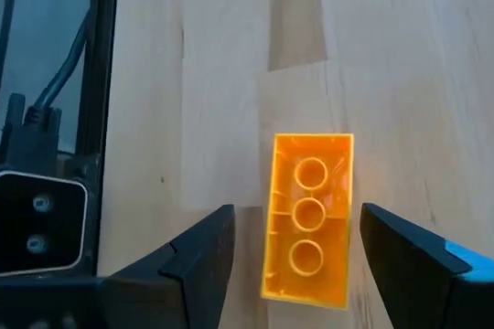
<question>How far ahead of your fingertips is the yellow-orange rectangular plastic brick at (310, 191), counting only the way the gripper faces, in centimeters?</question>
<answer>0.9 centimetres</answer>
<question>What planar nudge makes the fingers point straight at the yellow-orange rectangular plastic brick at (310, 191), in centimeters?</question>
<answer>0.4 centimetres right and 0.6 centimetres up</answer>
